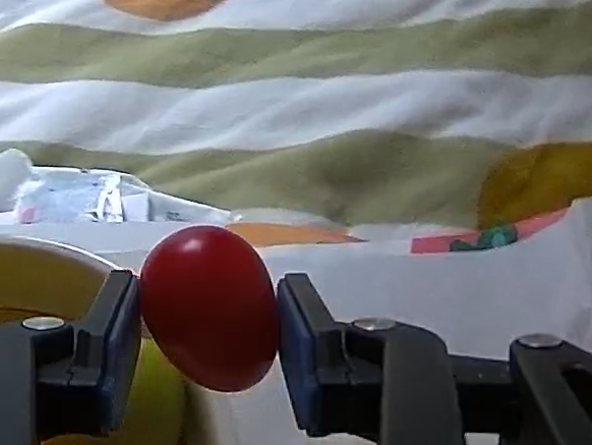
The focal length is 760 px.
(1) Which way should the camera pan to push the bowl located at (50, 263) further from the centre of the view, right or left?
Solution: Right.
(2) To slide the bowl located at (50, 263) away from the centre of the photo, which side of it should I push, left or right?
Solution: Right.
